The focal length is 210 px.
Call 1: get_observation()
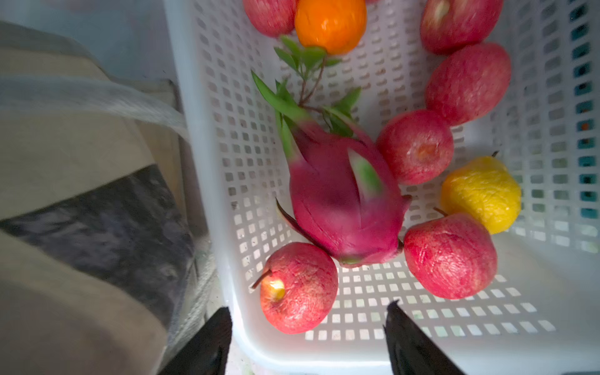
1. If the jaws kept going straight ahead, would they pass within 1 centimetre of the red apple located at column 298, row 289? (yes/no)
no
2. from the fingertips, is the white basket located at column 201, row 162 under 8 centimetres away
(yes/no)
no
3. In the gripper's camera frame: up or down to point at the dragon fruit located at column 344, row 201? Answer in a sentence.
The gripper, to aim squarely at the dragon fruit located at column 344, row 201, must move in the image up.
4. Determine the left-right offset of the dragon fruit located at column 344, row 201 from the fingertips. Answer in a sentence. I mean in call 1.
To line the gripper up with the dragon fruit located at column 344, row 201, it needs to move 2.9 centimetres to the right.
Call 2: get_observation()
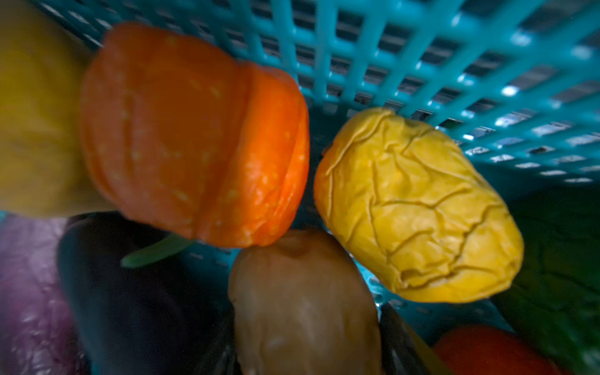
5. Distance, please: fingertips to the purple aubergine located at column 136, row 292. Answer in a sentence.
Distance from the claw tips to the purple aubergine located at column 136, row 292 is estimated at 7.1 centimetres.
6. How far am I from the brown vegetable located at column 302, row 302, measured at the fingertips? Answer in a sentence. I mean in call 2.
The distance from the fingertips to the brown vegetable located at column 302, row 302 is 2.9 centimetres.
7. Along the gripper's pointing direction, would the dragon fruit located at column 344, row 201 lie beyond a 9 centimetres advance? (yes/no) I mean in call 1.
no
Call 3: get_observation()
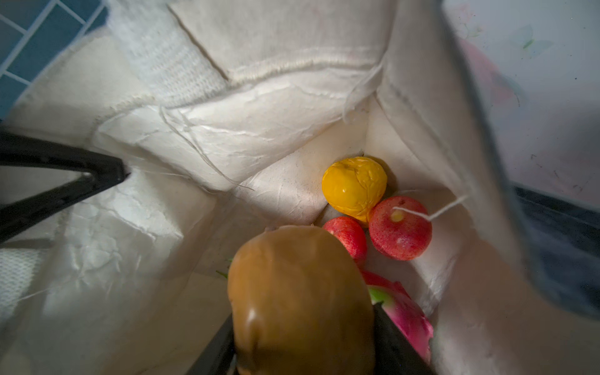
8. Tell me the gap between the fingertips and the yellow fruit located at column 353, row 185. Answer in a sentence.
Measured at the fingertips, my distance to the yellow fruit located at column 353, row 185 is 14.7 centimetres.
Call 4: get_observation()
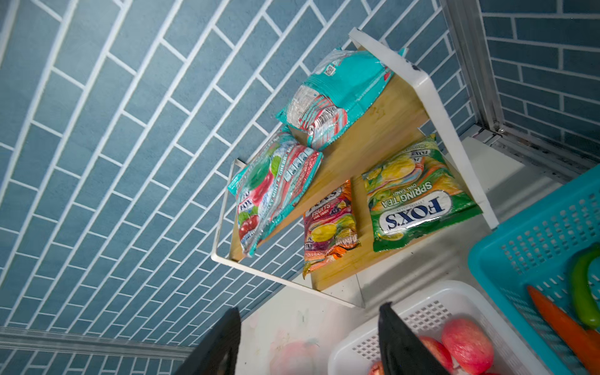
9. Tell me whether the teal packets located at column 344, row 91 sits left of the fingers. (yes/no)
no
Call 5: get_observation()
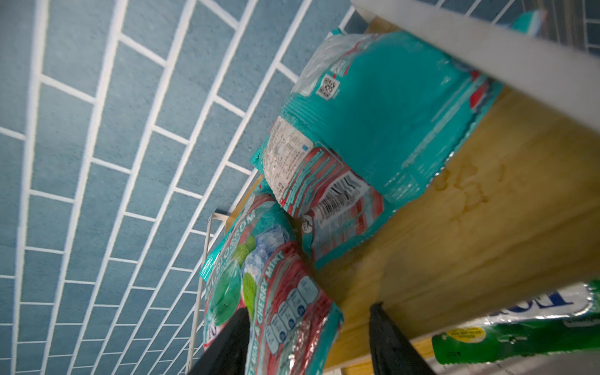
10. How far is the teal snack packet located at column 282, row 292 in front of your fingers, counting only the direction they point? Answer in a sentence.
The forward offset of the teal snack packet located at column 282, row 292 from the gripper's fingertips along the gripper's axis is 1.6 centimetres.
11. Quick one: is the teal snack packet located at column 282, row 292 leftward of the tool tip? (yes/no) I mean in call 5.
yes
